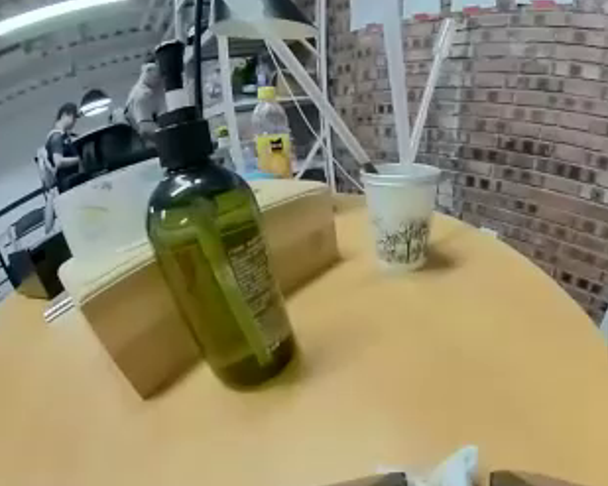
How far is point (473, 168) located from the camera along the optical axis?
3.956ft

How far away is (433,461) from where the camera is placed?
0.363 feet

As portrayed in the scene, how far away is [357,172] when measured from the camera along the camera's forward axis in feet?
6.37

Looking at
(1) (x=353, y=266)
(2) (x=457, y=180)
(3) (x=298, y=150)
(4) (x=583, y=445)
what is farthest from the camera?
(3) (x=298, y=150)

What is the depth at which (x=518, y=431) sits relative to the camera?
0.349 feet

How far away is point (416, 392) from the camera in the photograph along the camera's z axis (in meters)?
0.15

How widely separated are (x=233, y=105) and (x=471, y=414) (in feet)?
6.08

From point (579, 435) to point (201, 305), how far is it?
22.2 cm

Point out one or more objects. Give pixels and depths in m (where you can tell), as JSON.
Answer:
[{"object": "paper cup", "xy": [400, 219], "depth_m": 0.266}, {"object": "wooden box", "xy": [138, 311]}, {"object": "green bottle", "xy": [219, 276], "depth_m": 0.166}]

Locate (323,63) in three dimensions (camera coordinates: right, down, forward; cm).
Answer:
(4.8, -109.6, 186.0)

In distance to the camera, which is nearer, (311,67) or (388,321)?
(388,321)

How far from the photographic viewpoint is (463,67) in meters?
1.13

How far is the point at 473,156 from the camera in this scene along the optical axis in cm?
119.2

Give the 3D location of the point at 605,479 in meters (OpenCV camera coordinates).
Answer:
(0.134, 0.111, 0.061)

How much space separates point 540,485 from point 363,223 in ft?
1.34

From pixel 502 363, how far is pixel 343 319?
0.428 feet

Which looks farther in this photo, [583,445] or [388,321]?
[388,321]

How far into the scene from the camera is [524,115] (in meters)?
0.94
